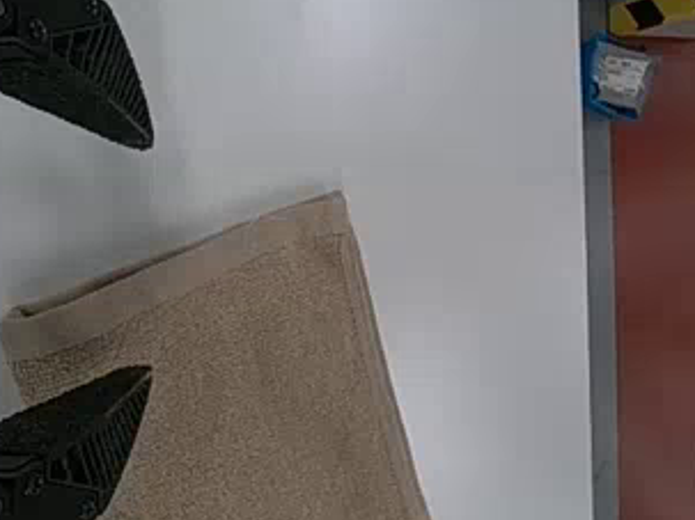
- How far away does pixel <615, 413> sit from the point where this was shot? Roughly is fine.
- approx. 2110 mm
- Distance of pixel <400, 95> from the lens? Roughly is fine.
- approx. 283 mm
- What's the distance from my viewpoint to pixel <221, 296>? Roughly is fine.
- approx. 226 mm
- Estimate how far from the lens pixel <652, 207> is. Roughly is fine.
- approx. 2137 mm
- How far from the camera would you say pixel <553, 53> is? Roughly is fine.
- approx. 355 mm
